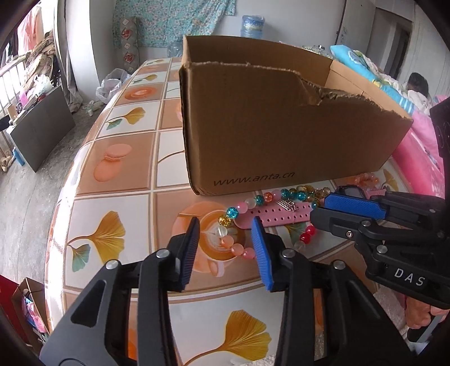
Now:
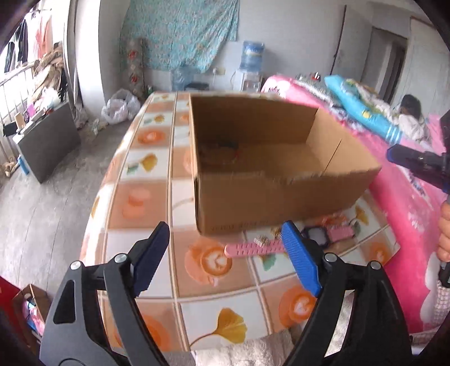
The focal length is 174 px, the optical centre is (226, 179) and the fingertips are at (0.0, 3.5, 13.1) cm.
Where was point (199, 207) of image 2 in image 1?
[190, 134]
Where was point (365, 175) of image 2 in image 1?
[401, 123]
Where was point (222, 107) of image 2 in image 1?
[222, 46]
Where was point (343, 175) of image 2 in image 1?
[386, 111]
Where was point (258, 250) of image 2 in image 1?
[284, 216]
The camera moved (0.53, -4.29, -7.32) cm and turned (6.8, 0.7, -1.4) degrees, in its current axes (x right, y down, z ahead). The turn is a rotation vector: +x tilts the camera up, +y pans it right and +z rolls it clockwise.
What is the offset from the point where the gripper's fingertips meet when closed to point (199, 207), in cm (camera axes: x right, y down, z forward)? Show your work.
Same point in image 1: (190, 134)
Lens distortion: small
With the camera's turn undone = (190, 134) rotated by (-6.8, -0.7, 1.4) degrees = (189, 155)
Shift in y = 155 - 207 = -52 px
Pixels from centre = 155 - 179 = -24 px
Depth = (focal length × move down - pixels from centre × move ahead) / shift = (174 × (-4.29) - (-24) × (-7.32)) / (-52) = (-746.46 - 175.68) / (-52) = -922.14 / (-52) = 17.7 cm
Right of the camera = (x - centre x) × depth / focal length = (199 - 226) × 17.7 / 174 = -2.7 cm
Down from the camera = (y - centre y) × depth / focal length = (207 - 179) × 17.7 / 174 = 2.8 cm
Offset = (right, down, depth) - fingertips = (-2.7, 2.8, 17.7) - (0.0, 3.5, 13.1) = (-2.7, -0.7, 4.6) cm
Between the fingers? no
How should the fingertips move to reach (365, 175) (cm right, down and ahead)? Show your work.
Same point in image 1: (401, 123)
Lens distortion: too large to triangulate
Depth ≈ 20.6 cm
Right of the camera ≈ 21.8 cm
Down from the camera ≈ -0.7 cm
Offset = (right, down, depth) - fingertips = (21.8, -0.7, 20.6) - (0.0, 3.5, 13.1) = (21.8, -4.2, 7.5) cm
Between the fingers? no
